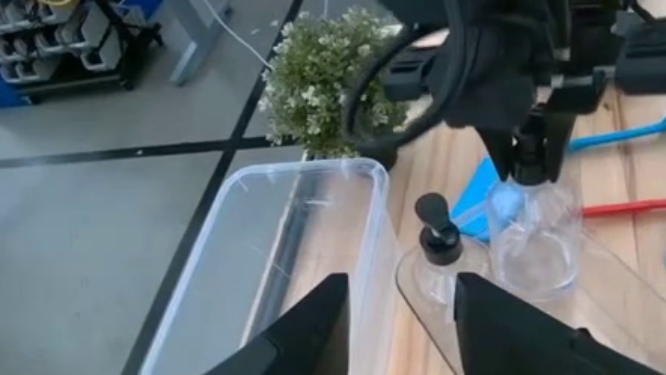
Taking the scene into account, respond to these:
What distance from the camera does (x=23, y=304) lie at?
214.0cm

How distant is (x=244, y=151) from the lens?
224.1cm

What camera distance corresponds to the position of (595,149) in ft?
1.84

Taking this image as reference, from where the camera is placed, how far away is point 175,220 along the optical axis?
2127 mm

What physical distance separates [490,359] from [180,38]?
3413 millimetres

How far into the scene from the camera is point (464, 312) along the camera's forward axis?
94mm

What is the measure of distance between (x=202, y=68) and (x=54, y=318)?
152.7cm

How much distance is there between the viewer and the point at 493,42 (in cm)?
22.6

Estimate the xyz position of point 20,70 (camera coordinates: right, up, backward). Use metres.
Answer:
(-1.914, 0.717, -3.128)

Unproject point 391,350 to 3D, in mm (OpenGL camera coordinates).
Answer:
(61, -171, -502)

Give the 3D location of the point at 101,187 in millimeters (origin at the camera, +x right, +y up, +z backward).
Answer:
(-1141, -3, -2477)

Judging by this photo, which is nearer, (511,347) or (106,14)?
(511,347)

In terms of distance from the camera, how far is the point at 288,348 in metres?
0.07

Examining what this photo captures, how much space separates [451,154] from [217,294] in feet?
1.13

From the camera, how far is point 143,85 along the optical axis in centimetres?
298.3

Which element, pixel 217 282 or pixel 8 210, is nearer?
pixel 217 282

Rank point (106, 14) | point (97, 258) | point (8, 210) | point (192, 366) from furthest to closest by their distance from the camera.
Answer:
1. point (106, 14)
2. point (8, 210)
3. point (97, 258)
4. point (192, 366)

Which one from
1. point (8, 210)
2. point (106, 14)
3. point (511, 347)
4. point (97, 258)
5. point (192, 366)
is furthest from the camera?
point (106, 14)

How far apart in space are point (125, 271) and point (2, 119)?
80.79 inches

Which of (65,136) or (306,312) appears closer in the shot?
(306,312)

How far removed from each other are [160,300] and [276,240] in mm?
1431

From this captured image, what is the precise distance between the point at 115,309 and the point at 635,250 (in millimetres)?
1903

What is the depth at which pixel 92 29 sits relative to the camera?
9.426ft
